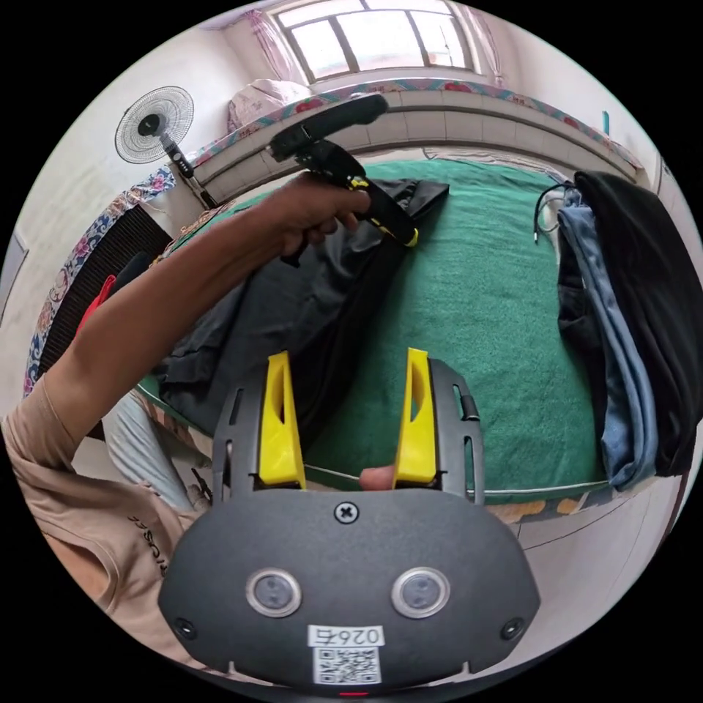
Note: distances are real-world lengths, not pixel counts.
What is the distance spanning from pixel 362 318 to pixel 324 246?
0.23m

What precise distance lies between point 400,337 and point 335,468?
8.30 inches

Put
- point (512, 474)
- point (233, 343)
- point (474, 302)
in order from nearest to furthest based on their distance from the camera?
1. point (512, 474)
2. point (474, 302)
3. point (233, 343)

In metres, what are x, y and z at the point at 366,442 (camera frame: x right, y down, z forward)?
(0.022, 0.113, 0.258)

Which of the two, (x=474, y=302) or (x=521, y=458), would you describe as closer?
(x=521, y=458)

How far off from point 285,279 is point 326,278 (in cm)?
12.5

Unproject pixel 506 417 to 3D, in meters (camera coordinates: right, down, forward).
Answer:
(0.199, 0.076, 0.212)

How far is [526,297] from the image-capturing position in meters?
0.27

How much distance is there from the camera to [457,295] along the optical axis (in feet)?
1.00

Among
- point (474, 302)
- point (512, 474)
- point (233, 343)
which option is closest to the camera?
point (512, 474)

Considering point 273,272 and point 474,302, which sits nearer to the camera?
point 474,302

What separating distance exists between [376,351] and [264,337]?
225 millimetres

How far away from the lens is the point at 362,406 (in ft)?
0.92

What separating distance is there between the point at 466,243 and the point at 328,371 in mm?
370

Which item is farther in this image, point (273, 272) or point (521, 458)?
point (273, 272)

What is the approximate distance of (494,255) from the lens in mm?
316

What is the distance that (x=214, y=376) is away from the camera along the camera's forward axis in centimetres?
37.5

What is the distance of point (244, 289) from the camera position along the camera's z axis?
467mm

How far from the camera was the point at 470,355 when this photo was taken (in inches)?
10.32

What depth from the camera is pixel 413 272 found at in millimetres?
351

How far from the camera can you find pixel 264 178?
1.48m

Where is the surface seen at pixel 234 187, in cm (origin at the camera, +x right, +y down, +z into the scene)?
(-123.0, -179.7, 155.0)

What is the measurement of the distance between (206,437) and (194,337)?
0.24m
